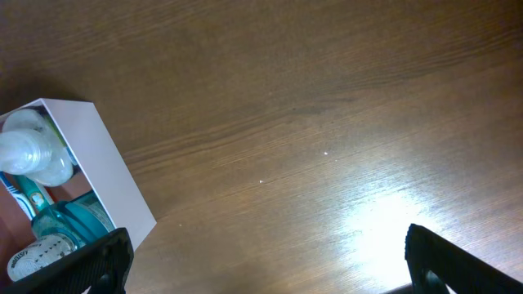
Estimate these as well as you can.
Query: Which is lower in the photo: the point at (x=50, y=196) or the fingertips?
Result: The fingertips.
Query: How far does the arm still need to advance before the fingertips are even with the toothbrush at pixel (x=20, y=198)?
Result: 0.210 meters.
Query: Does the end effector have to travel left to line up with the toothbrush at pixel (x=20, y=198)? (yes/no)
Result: Yes.
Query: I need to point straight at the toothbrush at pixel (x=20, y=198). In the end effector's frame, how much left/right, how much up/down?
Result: Left by 0.314 meters / down by 0.135 meters.
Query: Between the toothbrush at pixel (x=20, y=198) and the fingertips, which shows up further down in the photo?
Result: The fingertips.
